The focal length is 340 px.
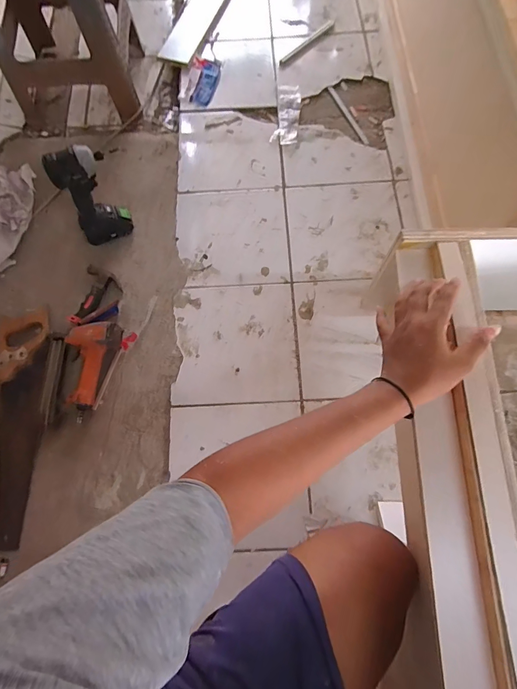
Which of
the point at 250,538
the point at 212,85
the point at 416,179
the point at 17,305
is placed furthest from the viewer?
the point at 212,85

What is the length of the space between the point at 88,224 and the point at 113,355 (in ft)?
1.140

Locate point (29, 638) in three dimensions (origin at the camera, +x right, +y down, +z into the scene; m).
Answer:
(-0.105, 0.135, 0.148)

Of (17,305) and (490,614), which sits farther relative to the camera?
(17,305)

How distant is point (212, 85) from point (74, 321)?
0.869m

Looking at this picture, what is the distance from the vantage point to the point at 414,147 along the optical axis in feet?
3.229

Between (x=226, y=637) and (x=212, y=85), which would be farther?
(x=212, y=85)

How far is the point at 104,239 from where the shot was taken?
90.8 centimetres

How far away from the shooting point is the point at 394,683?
21.99 inches

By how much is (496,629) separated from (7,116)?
1685 millimetres

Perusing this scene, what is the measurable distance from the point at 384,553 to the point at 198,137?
1120 mm

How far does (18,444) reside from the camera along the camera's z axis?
741 mm

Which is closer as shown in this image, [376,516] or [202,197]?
[376,516]

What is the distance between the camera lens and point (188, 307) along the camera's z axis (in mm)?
861

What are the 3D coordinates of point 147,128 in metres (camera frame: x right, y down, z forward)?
(-0.359, -0.688, 1.119)

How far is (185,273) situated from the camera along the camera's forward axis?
0.896 meters

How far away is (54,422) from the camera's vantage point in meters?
0.749

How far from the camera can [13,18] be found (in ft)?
3.522

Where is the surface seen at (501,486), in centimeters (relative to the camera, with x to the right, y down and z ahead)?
(23.6, 14.0, 33.7)

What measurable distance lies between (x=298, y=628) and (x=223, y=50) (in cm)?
152.6

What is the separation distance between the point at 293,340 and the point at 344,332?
0.124 m

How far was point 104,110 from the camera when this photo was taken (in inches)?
44.85

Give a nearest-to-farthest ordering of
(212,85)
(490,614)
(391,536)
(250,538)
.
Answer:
1. (490,614)
2. (391,536)
3. (250,538)
4. (212,85)
